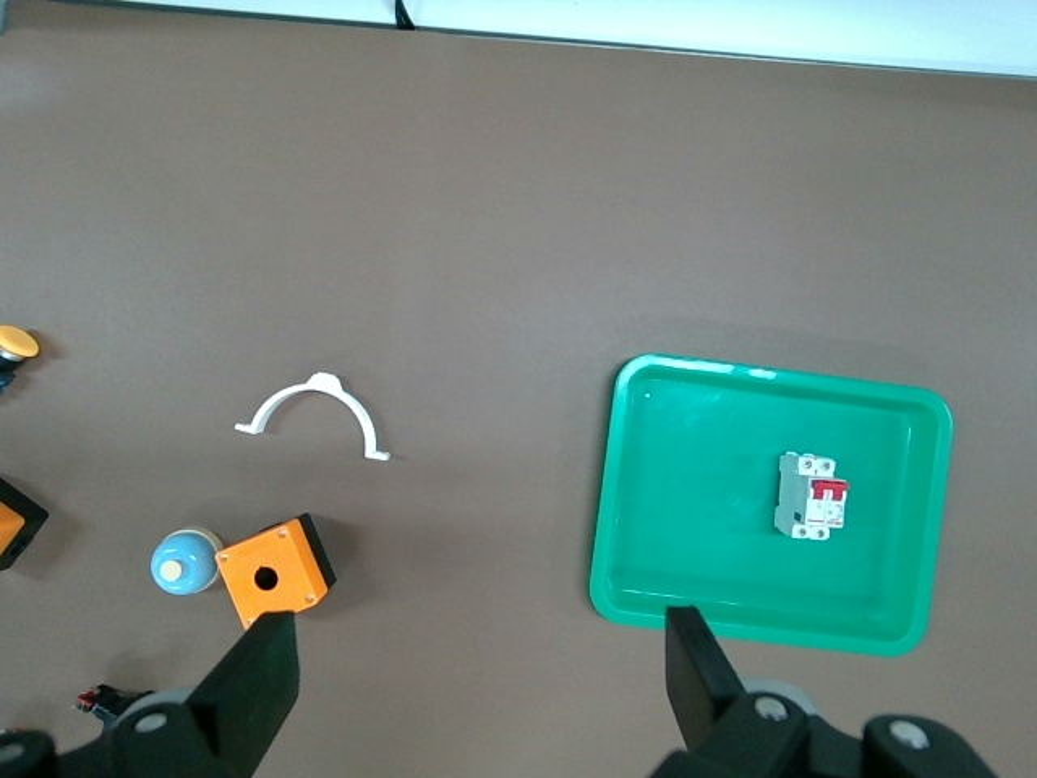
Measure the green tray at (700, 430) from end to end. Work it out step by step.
Real span ≈ 32.8 cm
Endpoints: (603, 484), (938, 527)
Apparent span = sqrt((938 - 603)^2 + (527 - 484)^2) = 338 px
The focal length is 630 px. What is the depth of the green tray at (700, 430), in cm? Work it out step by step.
Distance from the camera = focal length * real span / apparent span = 630 * 32.8 / 338 = 61.1 cm
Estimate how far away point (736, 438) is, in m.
0.629
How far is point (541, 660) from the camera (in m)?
0.630
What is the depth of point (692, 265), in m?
0.627
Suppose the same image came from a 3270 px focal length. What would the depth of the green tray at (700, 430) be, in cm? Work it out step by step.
Distance from the camera = focal length * real span / apparent span = 3270 * 32.8 / 338 = 317.3 cm
